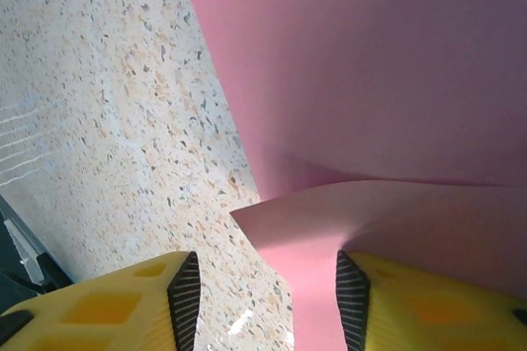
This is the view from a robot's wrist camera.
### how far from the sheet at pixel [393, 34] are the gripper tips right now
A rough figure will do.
6 cm

